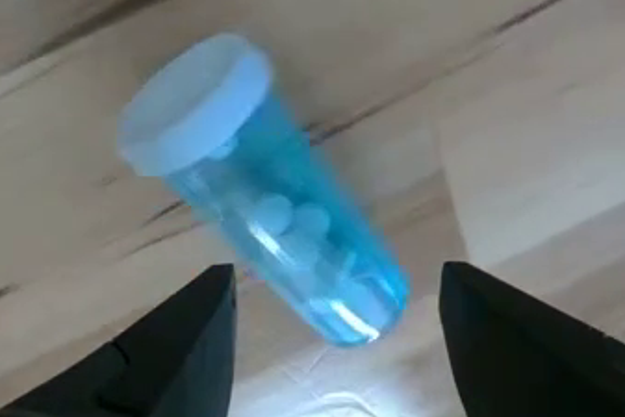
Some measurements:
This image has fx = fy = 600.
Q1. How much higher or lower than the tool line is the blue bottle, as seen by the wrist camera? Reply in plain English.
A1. Measured in the wrist cam image, the blue bottle's vertical distance from the end effector's aim line is 16 mm up.

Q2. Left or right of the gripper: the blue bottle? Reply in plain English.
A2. From the hand's current position, the blue bottle is to the left.

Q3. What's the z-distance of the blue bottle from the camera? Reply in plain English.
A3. The camera sees the blue bottle at a depth of 107 mm.

